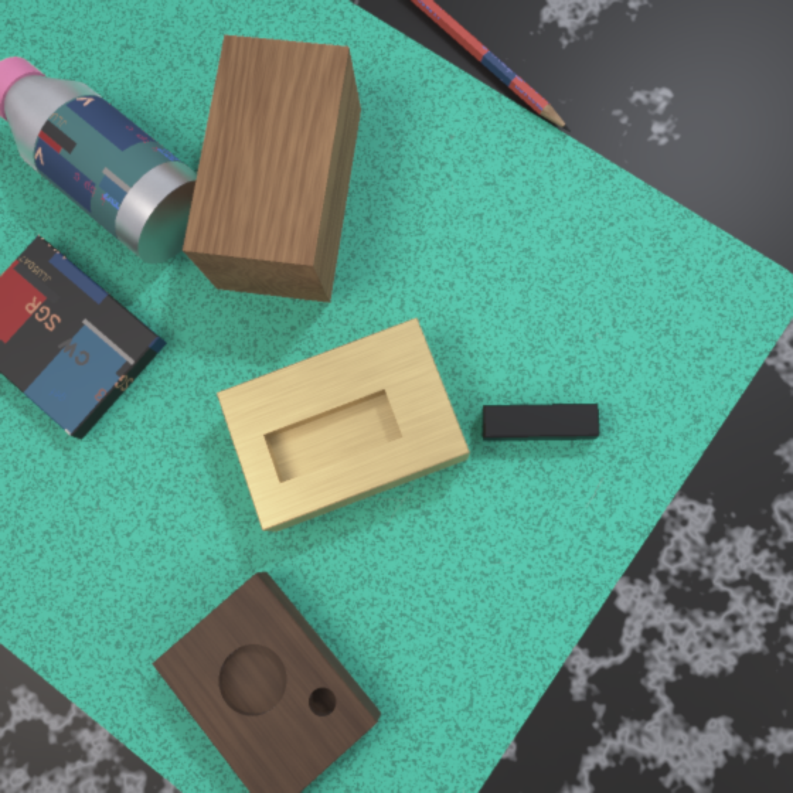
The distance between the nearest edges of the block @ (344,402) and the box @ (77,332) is 46 millimeters.
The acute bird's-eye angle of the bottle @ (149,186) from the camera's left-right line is 40°.
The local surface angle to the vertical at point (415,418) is 90°.
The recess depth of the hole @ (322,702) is 12 millimeters.
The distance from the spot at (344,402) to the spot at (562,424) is 100 millimeters.
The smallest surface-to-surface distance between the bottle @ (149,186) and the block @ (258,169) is 4 millimeters.
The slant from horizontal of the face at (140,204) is 15°.
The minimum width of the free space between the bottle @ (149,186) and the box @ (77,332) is 24 millimeters.
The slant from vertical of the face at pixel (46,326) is 90°.
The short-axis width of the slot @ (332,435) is 23 millimeters.
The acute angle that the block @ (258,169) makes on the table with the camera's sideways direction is 82°.
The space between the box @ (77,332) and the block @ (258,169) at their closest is 36 millimeters.
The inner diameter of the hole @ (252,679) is 30 millimeters.
